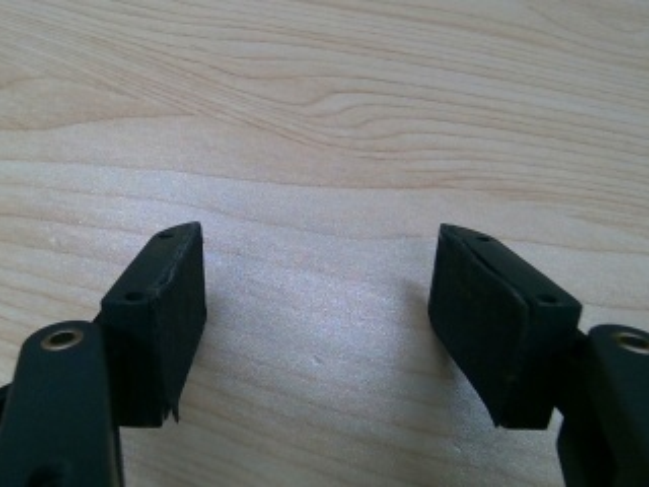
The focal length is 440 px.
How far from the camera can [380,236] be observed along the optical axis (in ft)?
0.394

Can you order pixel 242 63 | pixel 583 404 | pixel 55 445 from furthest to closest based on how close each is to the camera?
pixel 242 63
pixel 583 404
pixel 55 445

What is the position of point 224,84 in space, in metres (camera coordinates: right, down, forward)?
(-0.033, -0.053, 0.144)

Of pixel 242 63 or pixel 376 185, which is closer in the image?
pixel 376 185

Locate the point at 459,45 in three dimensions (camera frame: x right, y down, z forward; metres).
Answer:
(0.048, -0.071, 0.162)

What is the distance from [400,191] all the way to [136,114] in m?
0.085

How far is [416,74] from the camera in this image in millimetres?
153

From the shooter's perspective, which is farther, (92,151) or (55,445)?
(92,151)

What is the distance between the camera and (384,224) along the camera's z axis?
4.80 inches

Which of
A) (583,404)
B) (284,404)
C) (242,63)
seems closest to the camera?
(583,404)

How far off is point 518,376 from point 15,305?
0.110m

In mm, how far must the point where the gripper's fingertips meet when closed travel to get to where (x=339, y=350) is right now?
21

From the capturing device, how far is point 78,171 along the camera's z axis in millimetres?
122

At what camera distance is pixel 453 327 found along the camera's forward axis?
86 millimetres

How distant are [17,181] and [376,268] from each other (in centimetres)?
10.4

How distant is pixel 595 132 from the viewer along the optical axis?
14.6 cm

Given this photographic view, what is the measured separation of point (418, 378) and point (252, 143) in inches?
3.16

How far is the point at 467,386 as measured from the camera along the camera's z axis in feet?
0.336

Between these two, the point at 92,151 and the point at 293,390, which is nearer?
the point at 293,390

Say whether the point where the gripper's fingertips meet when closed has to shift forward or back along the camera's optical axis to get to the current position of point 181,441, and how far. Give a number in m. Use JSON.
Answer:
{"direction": "back", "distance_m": 0.022}

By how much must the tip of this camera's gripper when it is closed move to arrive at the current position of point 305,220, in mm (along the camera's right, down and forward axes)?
(-4, -13, 8)

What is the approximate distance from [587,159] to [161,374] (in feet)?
0.444

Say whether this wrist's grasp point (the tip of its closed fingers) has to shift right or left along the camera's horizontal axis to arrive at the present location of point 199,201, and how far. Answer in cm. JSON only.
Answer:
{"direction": "left", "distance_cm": 3.3}

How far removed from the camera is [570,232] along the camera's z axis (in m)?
0.126

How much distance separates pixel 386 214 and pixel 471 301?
4.8cm

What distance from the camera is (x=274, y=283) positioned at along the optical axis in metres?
0.110

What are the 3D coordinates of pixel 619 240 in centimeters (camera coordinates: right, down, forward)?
(7.9, -0.1, 12.6)
